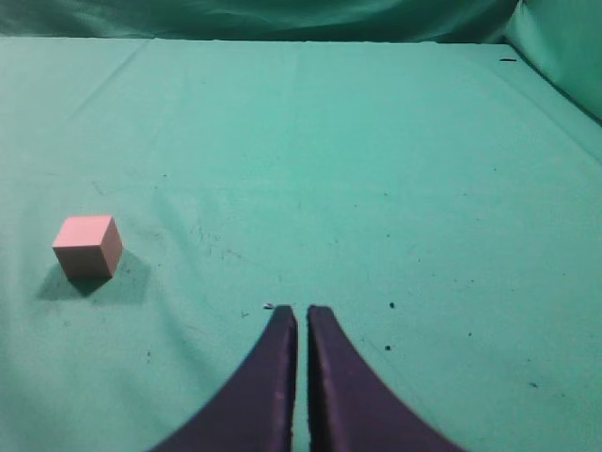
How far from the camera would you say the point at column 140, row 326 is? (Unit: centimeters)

About 25.4 cm.

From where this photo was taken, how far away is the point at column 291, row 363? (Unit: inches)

About 3.5 in.

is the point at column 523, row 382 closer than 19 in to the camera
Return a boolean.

True

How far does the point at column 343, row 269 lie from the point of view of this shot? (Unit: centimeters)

Close to 28.5 cm.

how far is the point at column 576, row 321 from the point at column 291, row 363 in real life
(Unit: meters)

approx 0.230 m

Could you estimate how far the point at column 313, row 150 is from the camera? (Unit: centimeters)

38.9 cm, roughly.

